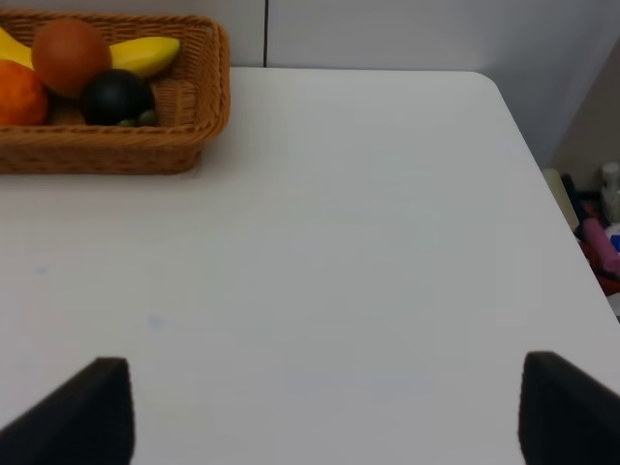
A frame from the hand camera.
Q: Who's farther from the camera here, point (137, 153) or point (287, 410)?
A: Of point (137, 153) and point (287, 410), the one farther from the camera is point (137, 153).
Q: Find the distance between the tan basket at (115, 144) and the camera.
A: The z-distance from the camera to the tan basket at (115, 144) is 46.1cm.
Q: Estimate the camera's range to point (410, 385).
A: The scene depth at point (410, 385) is 40.8cm.
